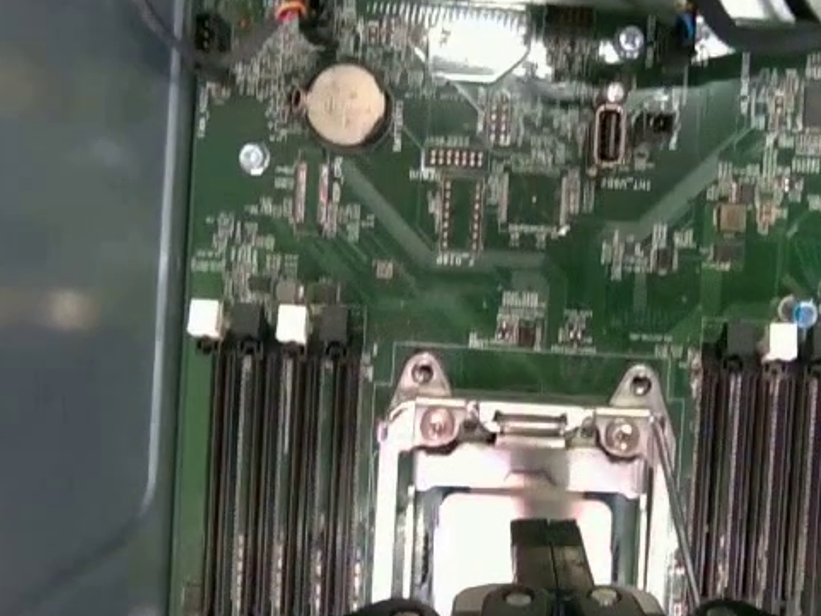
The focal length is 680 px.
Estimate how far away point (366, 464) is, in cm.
17.3
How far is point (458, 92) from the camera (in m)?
0.174
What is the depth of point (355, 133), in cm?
16.7
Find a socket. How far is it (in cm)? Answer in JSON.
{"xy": [511, 430], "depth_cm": 16.8}
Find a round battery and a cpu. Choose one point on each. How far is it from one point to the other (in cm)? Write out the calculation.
Round battery: at (343, 104), depth ≈ 16.7 cm
Cpu: at (477, 540), depth ≈ 16.6 cm
Difference in the image plane ≈ 11.2 cm
Depth difference = 16.7 - 16.6 = 0.1 cm
Distance = √(difference in the image plane² + depth difference²) = √(11.2² + 0.1²) = 11.2 cm
